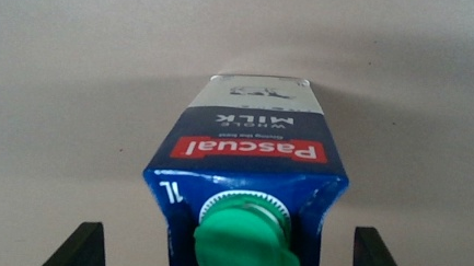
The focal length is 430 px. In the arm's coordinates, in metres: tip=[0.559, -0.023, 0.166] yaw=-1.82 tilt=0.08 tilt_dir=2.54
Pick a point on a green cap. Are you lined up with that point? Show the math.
Green cap: at (243, 257)
Going straight down, the gripper lands at: (229, 249)
Gap right in the picture ~ 0.008 m
Gap up in the picture ~ 0.017 m
Picture right, in the arm's axes = (cos(yaw), sin(yaw)) = (cos(-1.82), sin(-1.82)) = (-0.247, -0.969)
Picture up, in the arm's axes = (-sin(yaw), cos(yaw)) = (0.969, -0.247)
Move = gap right * picture right + gap up * picture up = 0.008 * (-0.247, -0.969) + 0.017 * (0.969, -0.247) = (0.014, -0.012) m
New position = tip + move = (0.559, -0.023) + (0.014, -0.012) = (0.573, -0.035) m
Distance to move = sqrt(0.014**2 + (-0.012)**2) = 0.018 m
Lined up (within 0.02 m)? 0.018 < 0.02, so yes
